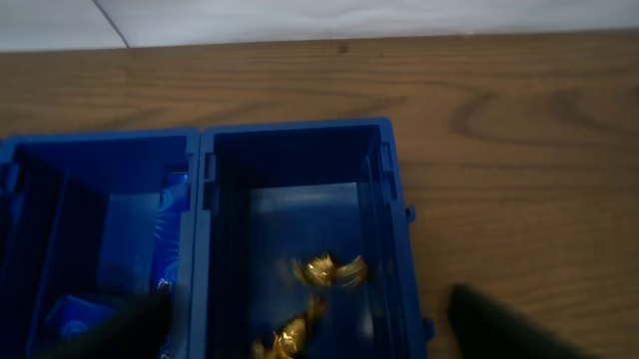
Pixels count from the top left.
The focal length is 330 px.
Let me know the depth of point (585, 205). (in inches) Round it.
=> 10 in
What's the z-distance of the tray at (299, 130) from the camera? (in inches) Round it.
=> 7 in
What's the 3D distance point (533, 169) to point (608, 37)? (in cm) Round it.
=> 17 cm
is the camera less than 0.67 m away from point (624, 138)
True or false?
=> true
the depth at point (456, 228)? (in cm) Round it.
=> 24 cm
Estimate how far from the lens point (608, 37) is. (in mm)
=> 308 mm
